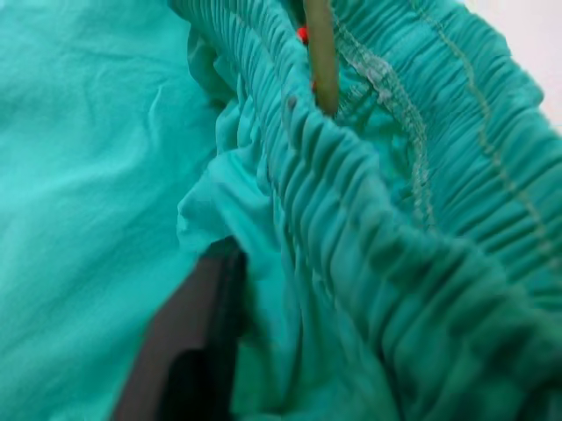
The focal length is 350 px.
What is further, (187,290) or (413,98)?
(413,98)

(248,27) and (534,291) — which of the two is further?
(248,27)

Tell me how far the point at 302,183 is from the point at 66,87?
12.1cm

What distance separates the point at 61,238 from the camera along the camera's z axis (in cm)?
10.3

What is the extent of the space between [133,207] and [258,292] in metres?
0.05

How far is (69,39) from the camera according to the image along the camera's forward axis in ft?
0.47

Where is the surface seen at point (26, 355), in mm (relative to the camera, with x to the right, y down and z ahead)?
(-64, 38, 88)

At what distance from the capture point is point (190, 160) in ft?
0.42

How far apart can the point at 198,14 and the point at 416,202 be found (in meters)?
0.10

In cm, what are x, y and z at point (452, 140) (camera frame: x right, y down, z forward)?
(4.3, -1.7, 8.5)

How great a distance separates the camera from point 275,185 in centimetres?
8.2

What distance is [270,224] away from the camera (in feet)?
0.28

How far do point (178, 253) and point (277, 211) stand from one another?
0.04 metres

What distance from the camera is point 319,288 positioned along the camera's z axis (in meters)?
0.07

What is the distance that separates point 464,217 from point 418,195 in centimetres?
1.7

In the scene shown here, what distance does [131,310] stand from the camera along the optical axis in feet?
0.32

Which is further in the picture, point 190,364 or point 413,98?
point 413,98

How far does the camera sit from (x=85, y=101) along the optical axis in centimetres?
13.2

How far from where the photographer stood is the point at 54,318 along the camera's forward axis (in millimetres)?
93

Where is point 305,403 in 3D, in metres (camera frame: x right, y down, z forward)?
(0.006, 0.043, 0.075)

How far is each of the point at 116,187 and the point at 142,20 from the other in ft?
0.27
